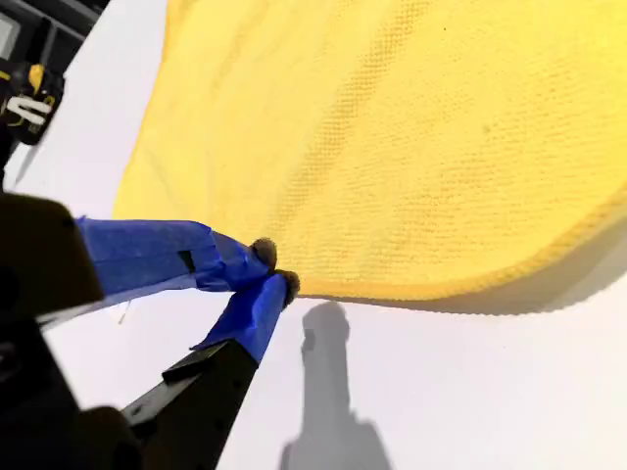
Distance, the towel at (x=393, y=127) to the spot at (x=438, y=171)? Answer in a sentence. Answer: The vector from the towel at (x=393, y=127) to the spot at (x=438, y=171) has a length of 2.9 centimeters.
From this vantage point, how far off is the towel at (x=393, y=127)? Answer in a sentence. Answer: From where the picture was taken, the towel at (x=393, y=127) is about 15.7 centimeters away.
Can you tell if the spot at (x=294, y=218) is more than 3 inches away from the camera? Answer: Yes.
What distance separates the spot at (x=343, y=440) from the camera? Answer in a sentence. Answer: From the viewpoint of this photo, the spot at (x=343, y=440) is 13.7 centimeters away.
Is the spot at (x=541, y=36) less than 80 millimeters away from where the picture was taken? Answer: No.
